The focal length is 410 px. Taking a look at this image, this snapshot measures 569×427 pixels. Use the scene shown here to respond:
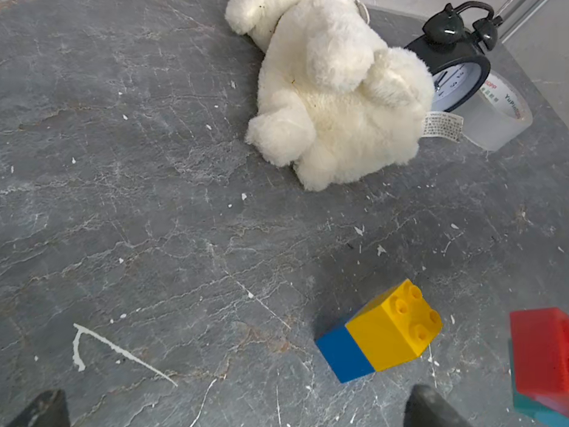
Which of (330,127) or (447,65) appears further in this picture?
(447,65)

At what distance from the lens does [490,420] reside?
348mm

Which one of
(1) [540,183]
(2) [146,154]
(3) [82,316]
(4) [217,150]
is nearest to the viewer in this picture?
(3) [82,316]

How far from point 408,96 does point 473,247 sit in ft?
0.636

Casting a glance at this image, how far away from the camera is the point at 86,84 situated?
31.5 cm

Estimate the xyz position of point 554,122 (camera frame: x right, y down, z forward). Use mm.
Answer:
(423, -138, 698)

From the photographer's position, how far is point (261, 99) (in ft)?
1.194

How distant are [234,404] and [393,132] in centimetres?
23.0

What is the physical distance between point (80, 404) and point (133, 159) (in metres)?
0.162

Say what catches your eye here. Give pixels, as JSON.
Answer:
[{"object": "teal brick", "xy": [549, 414]}]

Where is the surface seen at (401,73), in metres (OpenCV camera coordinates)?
(0.085, -0.099, 0.310)

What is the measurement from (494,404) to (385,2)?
0.552 meters

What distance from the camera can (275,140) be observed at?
32.0 cm

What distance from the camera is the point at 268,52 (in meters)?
0.377

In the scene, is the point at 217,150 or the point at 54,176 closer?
the point at 54,176

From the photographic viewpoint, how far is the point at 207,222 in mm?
309

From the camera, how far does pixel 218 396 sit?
256mm

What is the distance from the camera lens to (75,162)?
280 millimetres
